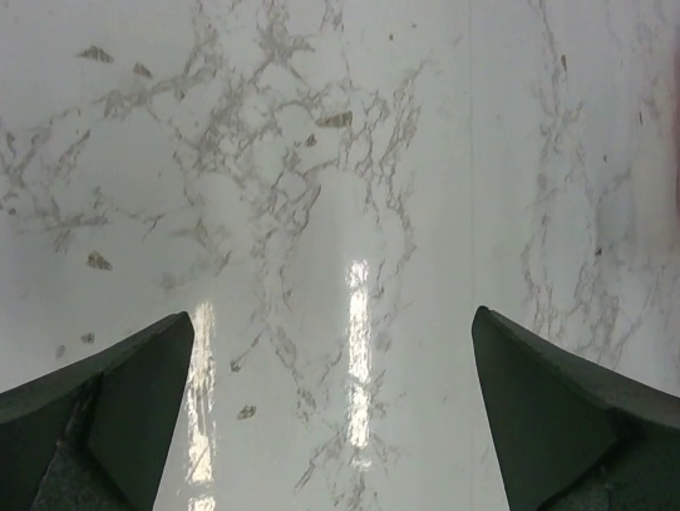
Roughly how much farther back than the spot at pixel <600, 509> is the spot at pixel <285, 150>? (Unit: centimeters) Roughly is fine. 19 centimeters
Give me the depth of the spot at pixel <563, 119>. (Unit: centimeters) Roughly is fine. 41 centimeters
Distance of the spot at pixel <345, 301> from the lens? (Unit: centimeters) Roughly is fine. 29 centimeters
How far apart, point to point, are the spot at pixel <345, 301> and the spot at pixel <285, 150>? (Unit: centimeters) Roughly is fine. 9 centimeters
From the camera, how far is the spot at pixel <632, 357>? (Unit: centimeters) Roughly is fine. 46 centimeters
